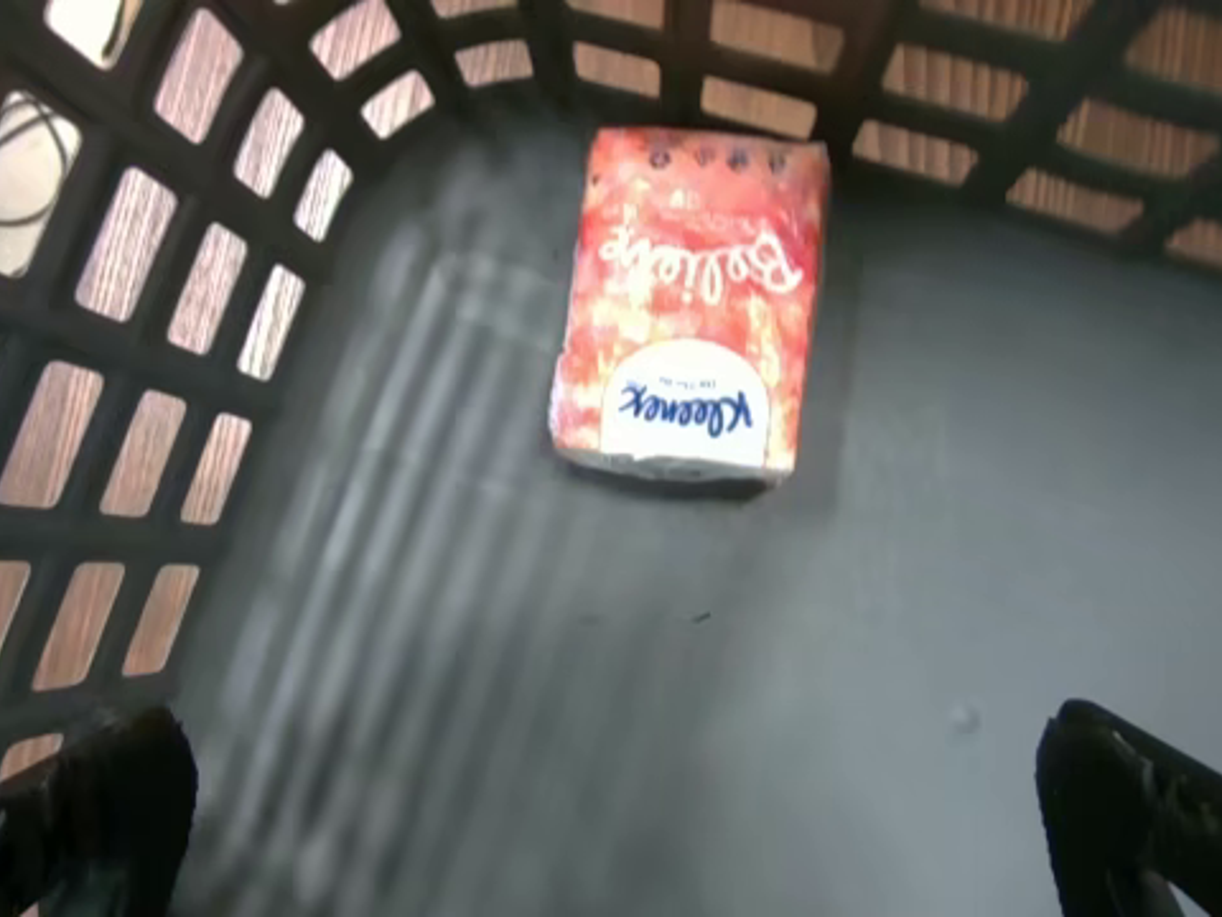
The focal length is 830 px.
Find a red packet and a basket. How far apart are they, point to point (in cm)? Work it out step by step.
Red packet: at (678, 390), depth ≈ 17.7 cm
Basket: at (558, 691), depth ≈ 19.4 cm
Gap in the image plane ≈ 7.4 cm
Depth gap = 19.4 - 17.7 = 1.7 cm
Distance = √(gap in the image plane² + depth gap²) = √(7.4² + 1.7²) = 7.6 cm
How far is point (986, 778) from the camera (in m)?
0.19
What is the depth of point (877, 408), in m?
0.20
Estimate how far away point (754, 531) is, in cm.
19.6
